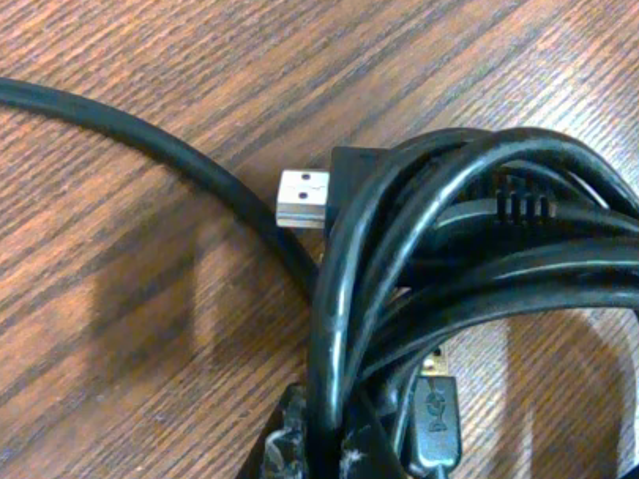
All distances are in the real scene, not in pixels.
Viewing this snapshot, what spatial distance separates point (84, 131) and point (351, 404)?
8.1 cm

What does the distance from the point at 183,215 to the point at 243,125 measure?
0.082 feet

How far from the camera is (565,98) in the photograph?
0.137 metres

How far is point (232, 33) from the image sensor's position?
120 millimetres

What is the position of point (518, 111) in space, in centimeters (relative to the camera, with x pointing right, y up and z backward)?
(5.3, 3.4, -13.4)

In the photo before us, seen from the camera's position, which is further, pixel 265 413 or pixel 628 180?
pixel 628 180

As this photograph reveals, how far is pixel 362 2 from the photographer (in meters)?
0.127

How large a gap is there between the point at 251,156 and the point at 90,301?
0.155 ft

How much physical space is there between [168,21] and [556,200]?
94mm

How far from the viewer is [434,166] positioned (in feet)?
0.306

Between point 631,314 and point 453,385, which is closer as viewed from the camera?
point 453,385

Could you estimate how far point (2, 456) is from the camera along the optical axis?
10.6 centimetres

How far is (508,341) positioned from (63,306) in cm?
10.5

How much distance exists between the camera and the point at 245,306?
11.7cm

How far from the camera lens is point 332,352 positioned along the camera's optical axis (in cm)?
8.1

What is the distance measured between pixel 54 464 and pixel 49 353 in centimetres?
2.3

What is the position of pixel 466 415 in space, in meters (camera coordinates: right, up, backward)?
(0.036, -0.043, -0.126)

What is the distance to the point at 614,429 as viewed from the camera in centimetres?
13.4

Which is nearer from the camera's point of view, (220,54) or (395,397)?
(395,397)

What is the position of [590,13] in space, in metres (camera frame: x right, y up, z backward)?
(0.077, 0.064, -0.140)

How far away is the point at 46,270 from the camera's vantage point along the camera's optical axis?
10.9cm
